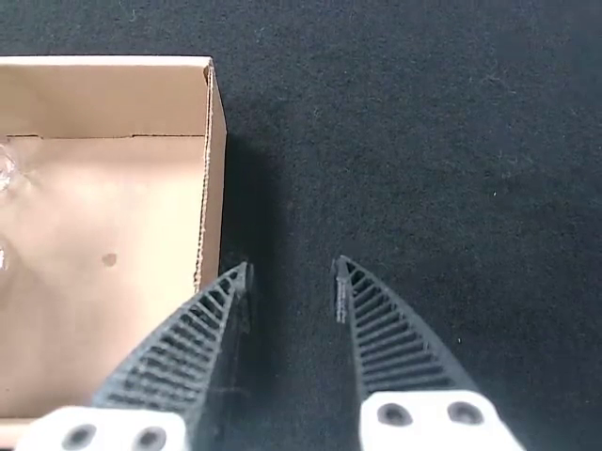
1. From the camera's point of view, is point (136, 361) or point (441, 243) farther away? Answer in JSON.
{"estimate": "point (441, 243)"}
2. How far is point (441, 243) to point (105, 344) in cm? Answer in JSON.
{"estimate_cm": 16.1}
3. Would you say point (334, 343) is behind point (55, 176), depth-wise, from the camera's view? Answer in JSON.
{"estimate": false}
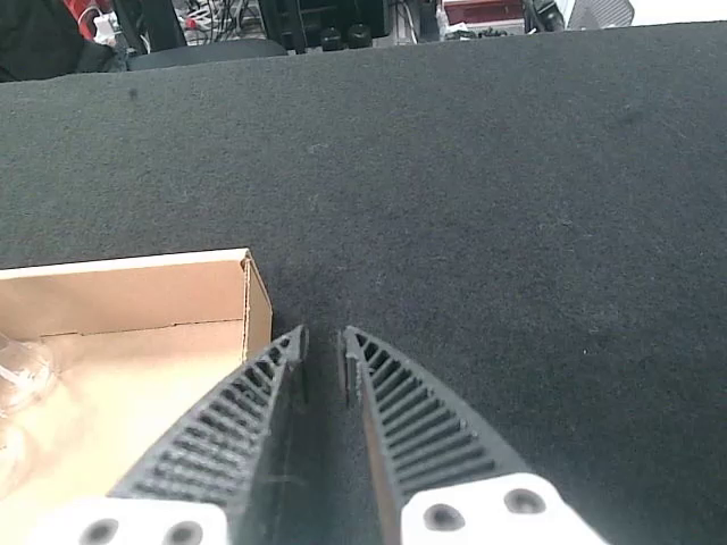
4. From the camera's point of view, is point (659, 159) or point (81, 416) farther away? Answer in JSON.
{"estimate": "point (659, 159)"}
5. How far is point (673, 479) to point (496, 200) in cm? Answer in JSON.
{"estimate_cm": 15.9}
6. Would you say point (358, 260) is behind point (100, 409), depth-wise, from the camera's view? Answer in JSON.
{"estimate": true}
